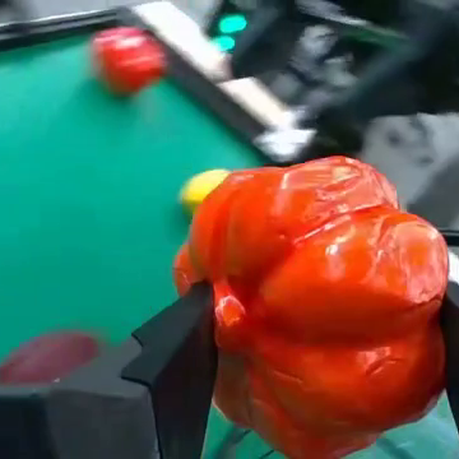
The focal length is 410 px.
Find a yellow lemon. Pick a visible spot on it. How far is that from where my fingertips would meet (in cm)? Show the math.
Where the fingertips would meet: pixel (325, 305), depth: about 11.0 cm
Yellow lemon: pixel (189, 193), depth: about 47.5 cm
Forward = object depth - fingertip depth = 47.5 - 11.0 = 36.5 cm
Right of the fingertips: about -12.3 cm
Down from the fingertips: about -6.5 cm
Total distance = sqrt(forward^2 + right^2 + down^2) = sqrt(36.5^2 + (-12.3)^2 + (-6.5)^2) = 39.1 cm
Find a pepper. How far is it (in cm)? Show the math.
Pixel: (323, 263)
Edges: (216, 325), (444, 290)
Size in pixels = sqrt((444 - 216)^2 + (325 - 290)^2) = 231 px
True size: about 5.1 cm
Depth = focal length * true size / size in pixels = 410 * 5.1 / 231 = 9.1 cm
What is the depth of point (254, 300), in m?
0.09
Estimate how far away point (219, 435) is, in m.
0.35
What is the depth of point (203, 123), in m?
0.61
